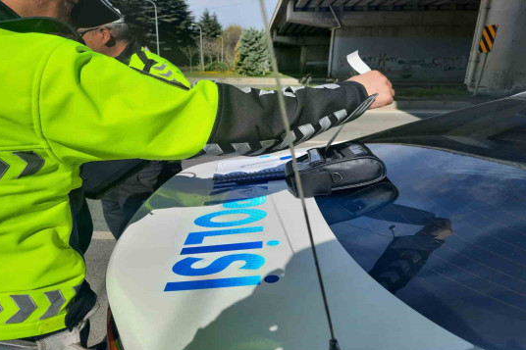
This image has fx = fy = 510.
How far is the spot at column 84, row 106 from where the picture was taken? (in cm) 114.7 centimeters
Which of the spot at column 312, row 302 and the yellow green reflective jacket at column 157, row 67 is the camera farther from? the yellow green reflective jacket at column 157, row 67
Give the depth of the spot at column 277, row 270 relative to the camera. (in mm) 1337 millimeters
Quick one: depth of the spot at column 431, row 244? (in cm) 137.4 centimeters
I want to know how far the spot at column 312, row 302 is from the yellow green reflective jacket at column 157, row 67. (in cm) 174.2 centimeters
